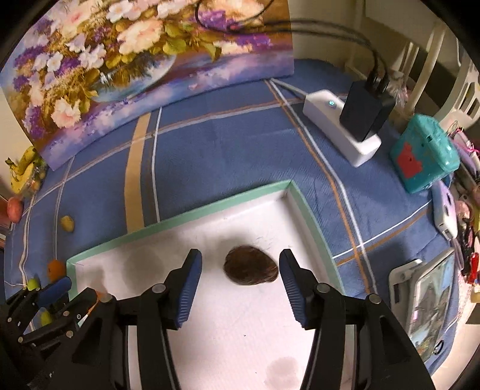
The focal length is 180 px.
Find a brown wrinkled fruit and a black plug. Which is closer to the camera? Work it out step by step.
Brown wrinkled fruit: at (250, 269), depth ~ 13.4 cm
Black plug: at (345, 126), depth ~ 17.4 cm
Comparison: 13.4 < 17.4
Closer to the camera: brown wrinkled fruit
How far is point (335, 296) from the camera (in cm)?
6.6
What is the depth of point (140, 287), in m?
0.161
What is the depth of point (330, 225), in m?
0.165
